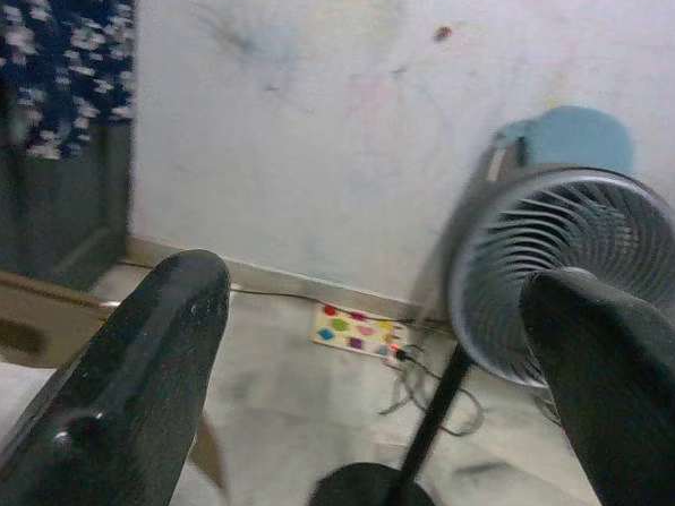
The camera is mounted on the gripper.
* **the spot at (300,53) z-depth (inches):** 44.1
* **dist the spot at (124,389) to the spot at (198,280) (inches):** 1.2
* **deeper object, the spot at (65,125) vs the spot at (198,280):** spot at (65,125)
